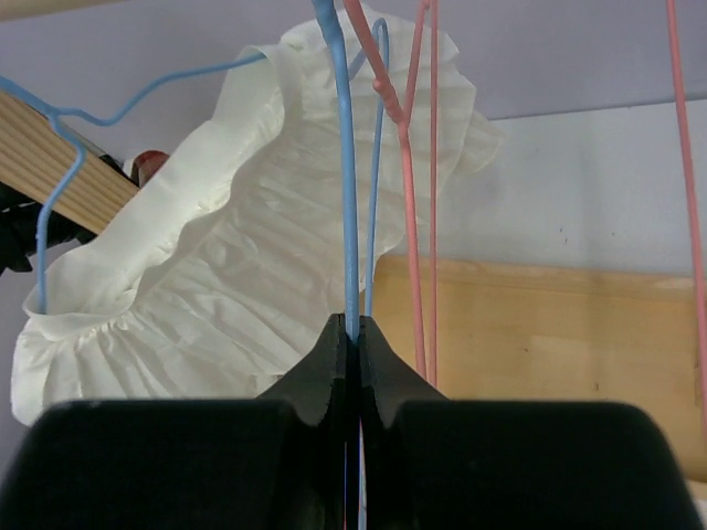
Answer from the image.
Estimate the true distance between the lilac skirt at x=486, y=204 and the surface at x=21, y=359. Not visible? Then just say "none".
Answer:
none
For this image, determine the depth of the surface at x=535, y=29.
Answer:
Depth: 21.5 in.
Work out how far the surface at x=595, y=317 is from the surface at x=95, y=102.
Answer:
About 34.6 in apart.
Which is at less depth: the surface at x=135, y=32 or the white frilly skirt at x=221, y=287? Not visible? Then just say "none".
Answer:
The white frilly skirt at x=221, y=287, by the look of it.
